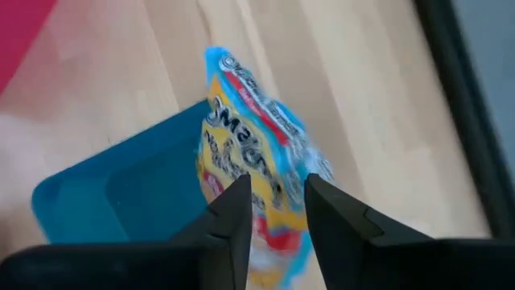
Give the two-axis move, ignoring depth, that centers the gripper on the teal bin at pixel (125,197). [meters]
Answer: 0.137 to the left / 0.079 down
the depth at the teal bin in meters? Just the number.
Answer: 0.251
